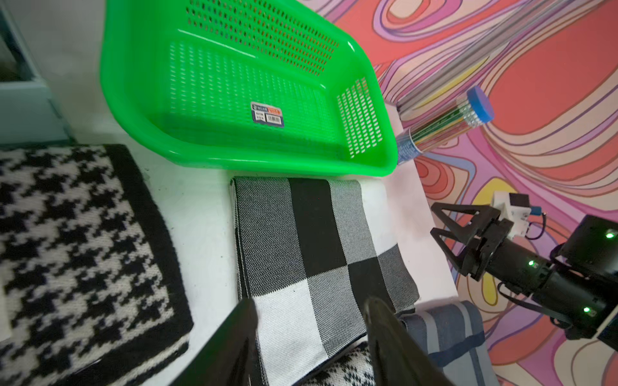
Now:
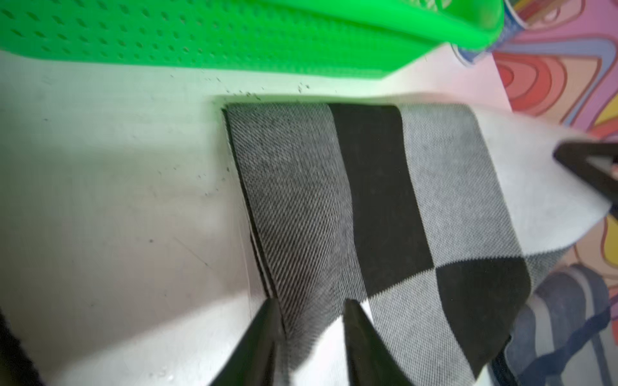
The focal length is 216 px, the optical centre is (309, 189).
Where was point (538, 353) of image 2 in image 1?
[429, 351]
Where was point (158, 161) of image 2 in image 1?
[227, 216]
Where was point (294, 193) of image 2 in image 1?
[292, 238]
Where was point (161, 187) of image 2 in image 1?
[228, 229]
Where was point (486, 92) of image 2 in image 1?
[407, 182]
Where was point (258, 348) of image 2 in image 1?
on the gripper
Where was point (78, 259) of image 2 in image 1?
[191, 261]
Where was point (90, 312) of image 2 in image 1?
[195, 288]
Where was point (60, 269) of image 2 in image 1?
[184, 265]
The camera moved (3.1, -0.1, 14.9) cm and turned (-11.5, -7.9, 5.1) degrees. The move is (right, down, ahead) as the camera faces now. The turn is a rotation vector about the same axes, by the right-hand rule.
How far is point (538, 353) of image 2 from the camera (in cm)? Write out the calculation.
In image 1: (429, 351)
Lens distortion: small, but non-square pixels can throw off triangulation
Estimated depth ≈ 22.8 cm
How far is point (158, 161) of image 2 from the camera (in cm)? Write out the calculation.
In image 1: (227, 216)
Lens distortion: small
With the camera's turn undone = (227, 216) rotated by (11.5, 7.9, -5.1) degrees = (261, 178)
Disparity in x = 261 - 158 = 103 px
Pixels from centre = 261 - 309 = -48 px
Depth = (focal length * move right - pixels from centre * move ahead) / disparity = (216 * 3.1 - (-48) * 14.9) / 103 = (669.6 - (-715.2)) / 103 = 1384.8 / 103 = 13.4 cm
